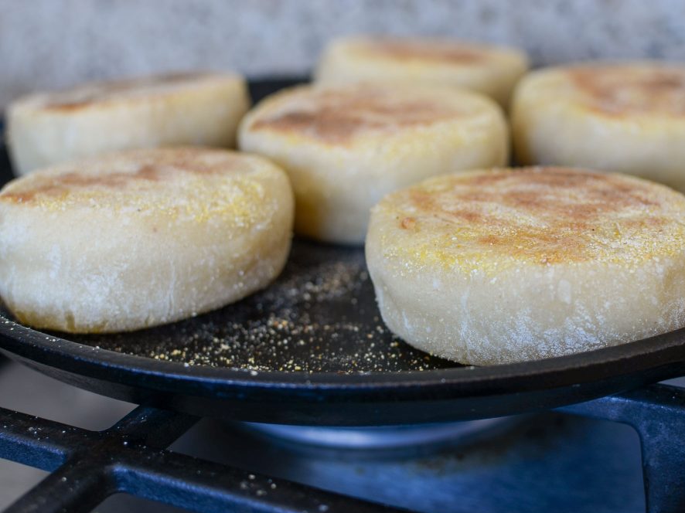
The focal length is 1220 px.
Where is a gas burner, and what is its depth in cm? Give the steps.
Location: (384, 435)
Endpoints: (246, 428), (517, 421)
Apparent size = √((517 - 246)² + (428 - 421)²) = 271 px
Actual size ≈ 8.1 cm
Distance from the camera = focal length · actual size / apparent size = 1220 · 8.1 / 271 = 36.5 cm
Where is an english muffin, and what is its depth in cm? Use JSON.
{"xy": [536, 262], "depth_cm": 29.2}
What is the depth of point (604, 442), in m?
0.369
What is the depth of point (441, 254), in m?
0.302
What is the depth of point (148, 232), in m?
0.323
